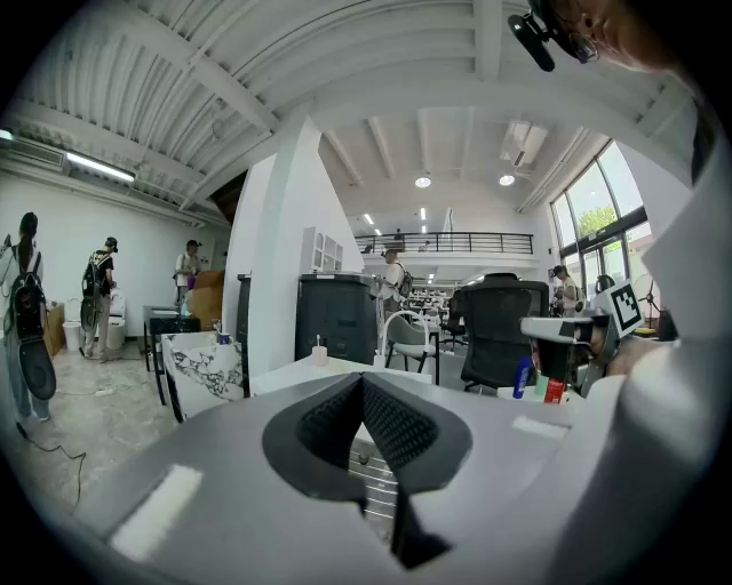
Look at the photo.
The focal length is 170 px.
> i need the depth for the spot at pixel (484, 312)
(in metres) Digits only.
0.861
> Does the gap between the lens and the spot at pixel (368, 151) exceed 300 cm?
yes
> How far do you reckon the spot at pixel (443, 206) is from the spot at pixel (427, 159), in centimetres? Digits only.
185.5
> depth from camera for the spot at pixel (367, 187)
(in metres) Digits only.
6.755
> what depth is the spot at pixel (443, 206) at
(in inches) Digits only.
234.3
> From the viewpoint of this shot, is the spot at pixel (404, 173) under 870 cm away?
yes
